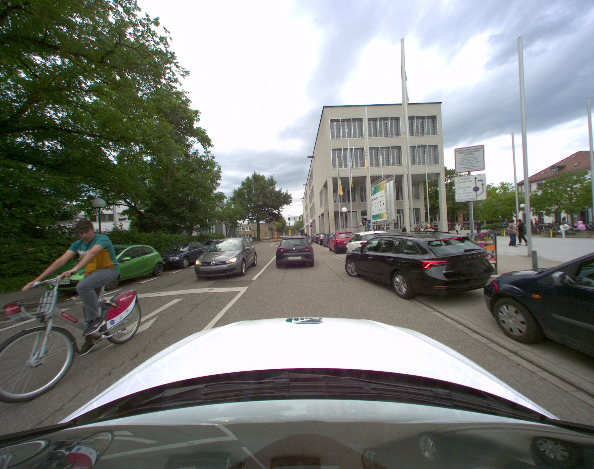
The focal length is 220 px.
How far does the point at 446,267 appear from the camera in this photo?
14.1ft

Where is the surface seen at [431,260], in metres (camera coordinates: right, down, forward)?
(2.58, 0.54, 4.39)

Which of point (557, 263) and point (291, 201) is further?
point (291, 201)

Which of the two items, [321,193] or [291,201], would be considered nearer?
[321,193]

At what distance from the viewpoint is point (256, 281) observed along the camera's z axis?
710 centimetres

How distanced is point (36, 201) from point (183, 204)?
11.3 m

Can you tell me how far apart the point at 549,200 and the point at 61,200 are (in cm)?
3800

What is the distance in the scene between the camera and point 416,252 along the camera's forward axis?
4748mm

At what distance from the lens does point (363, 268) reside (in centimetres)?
681

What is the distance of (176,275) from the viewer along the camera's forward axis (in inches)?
365

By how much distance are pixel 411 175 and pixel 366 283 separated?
6180 mm

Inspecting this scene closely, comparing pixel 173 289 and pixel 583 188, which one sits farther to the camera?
pixel 583 188

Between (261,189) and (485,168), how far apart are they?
52.5 m

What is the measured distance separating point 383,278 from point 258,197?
5432 cm

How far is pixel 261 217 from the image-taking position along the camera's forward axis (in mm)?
56535

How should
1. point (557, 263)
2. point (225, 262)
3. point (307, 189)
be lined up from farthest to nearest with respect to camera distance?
1. point (307, 189)
2. point (225, 262)
3. point (557, 263)

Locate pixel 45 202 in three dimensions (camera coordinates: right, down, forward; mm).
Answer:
(-9452, -1134, 8227)

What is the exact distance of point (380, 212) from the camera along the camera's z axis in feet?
59.1

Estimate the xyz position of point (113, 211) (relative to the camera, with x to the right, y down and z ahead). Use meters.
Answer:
(-31.15, -3.64, 36.85)

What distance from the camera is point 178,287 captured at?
6666 millimetres

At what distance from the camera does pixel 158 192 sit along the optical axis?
742 inches

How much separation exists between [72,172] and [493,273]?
18.8 metres

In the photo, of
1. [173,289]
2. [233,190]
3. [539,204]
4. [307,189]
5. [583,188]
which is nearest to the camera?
[173,289]
